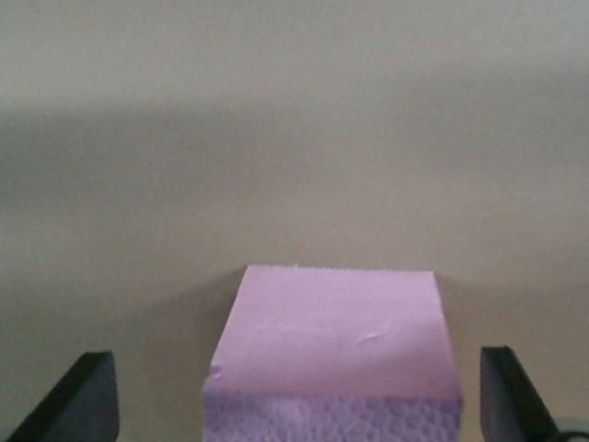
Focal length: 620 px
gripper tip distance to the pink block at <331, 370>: 0.8 in
